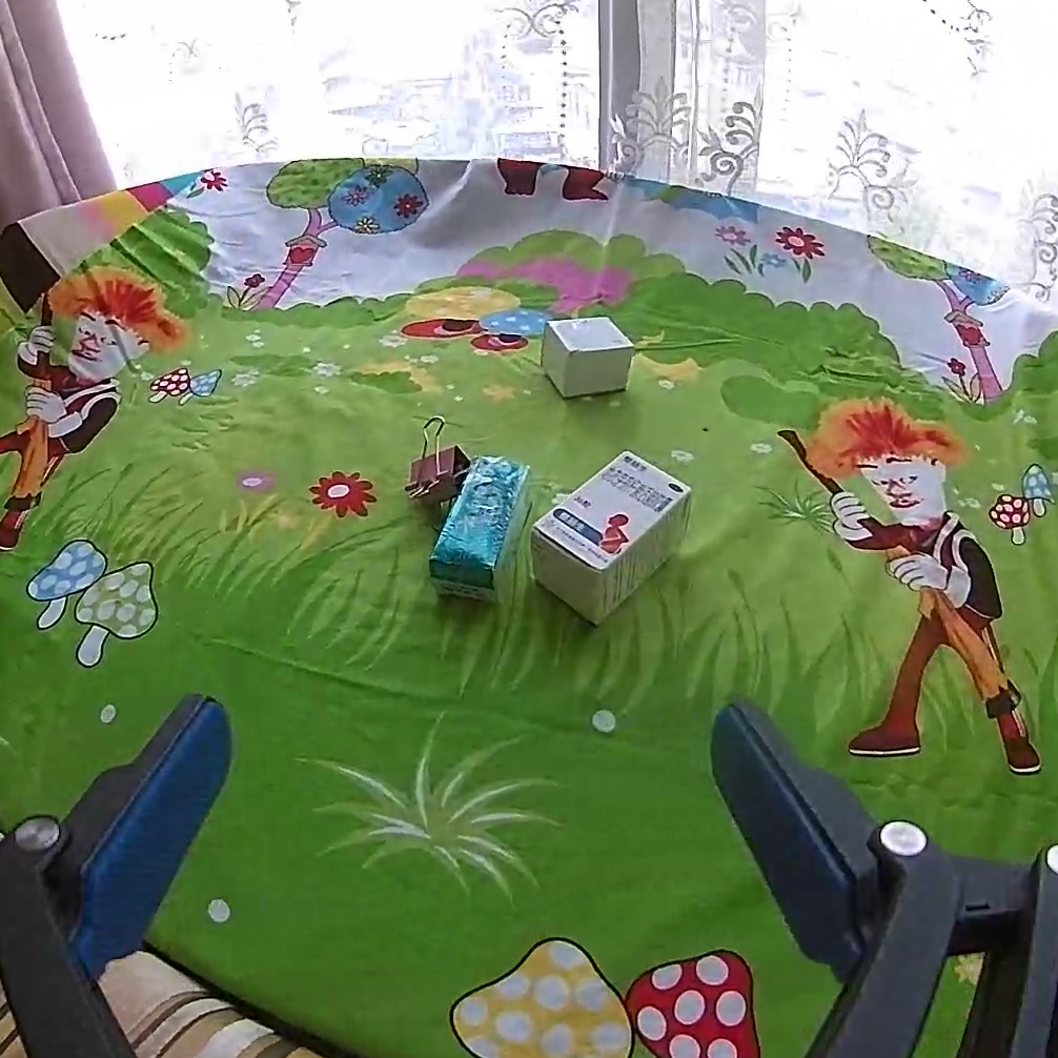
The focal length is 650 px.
Before I do anything, I need to know how wide the teal box at pixel [483, 523] is. Use a full sentence.
The true width of the teal box at pixel [483, 523] is 3.5 centimetres.

Do you think the small white cube box at pixel [588, 357] or the white printed box at pixel [611, 532] is closer to the camera? Use a full sentence.
Between the small white cube box at pixel [588, 357] and the white printed box at pixel [611, 532], the one closer to the camera is the white printed box.

Find the depth of the teal box at pixel [483, 523]. Use a full sentence.
The z-distance from the camera to the teal box at pixel [483, 523] is 29.9 centimetres.

